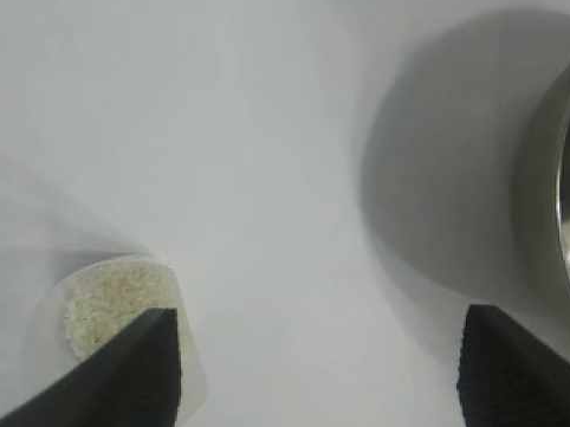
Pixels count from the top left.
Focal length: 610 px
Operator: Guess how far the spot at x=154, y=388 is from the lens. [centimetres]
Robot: 10.8 centimetres
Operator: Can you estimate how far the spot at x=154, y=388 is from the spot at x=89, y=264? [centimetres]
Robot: 21.2 centimetres
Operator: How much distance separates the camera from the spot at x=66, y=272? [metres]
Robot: 0.306 metres
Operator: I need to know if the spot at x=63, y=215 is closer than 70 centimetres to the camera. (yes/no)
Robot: yes
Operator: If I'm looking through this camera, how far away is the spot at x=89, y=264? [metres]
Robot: 0.308 metres
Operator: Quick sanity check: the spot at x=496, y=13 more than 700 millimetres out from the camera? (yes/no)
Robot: no
